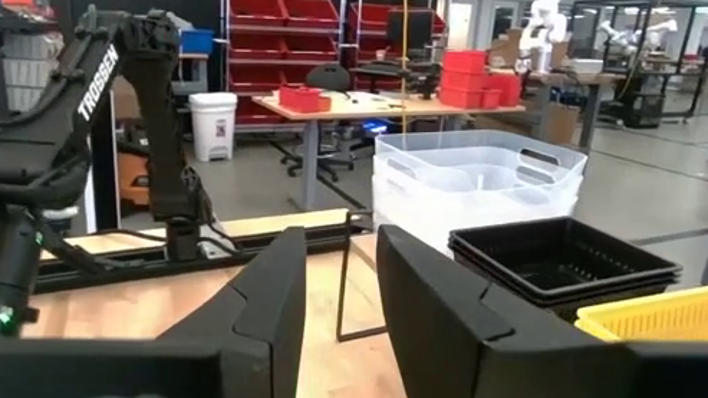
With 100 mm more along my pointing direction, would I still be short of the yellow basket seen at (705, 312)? Yep.
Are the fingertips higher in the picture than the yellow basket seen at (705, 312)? Yep.
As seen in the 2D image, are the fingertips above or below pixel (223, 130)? Below.
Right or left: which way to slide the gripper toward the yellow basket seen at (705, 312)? Right.
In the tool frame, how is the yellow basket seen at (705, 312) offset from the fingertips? 294 mm right, 167 mm down, 185 mm forward.
